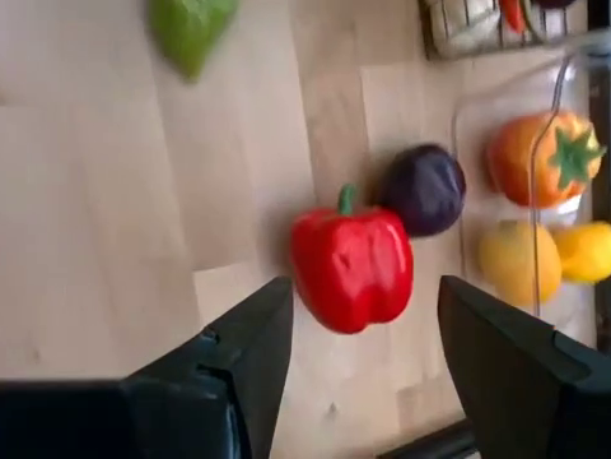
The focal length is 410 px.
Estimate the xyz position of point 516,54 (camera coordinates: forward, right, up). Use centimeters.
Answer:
(34.4, 18.1, 15.1)

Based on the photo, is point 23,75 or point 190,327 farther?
point 190,327

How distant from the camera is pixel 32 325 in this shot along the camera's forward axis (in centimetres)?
25.2

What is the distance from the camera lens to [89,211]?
256mm

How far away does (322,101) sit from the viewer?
0.295 m

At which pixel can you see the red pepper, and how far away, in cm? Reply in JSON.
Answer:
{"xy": [351, 267], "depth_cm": 23.8}

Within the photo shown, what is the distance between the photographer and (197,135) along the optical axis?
0.271m

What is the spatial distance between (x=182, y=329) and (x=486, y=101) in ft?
0.976

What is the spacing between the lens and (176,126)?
0.875 ft

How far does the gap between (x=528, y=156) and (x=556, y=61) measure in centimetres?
13.2

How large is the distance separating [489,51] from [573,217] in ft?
0.589

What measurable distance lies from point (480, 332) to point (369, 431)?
0.288 metres

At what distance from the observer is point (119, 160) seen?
0.258m

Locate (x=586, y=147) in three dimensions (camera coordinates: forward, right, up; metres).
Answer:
(0.293, 0.208, 0.061)

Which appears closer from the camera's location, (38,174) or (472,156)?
(38,174)

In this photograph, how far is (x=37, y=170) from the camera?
246mm

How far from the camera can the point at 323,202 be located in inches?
11.94

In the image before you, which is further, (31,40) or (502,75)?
(502,75)
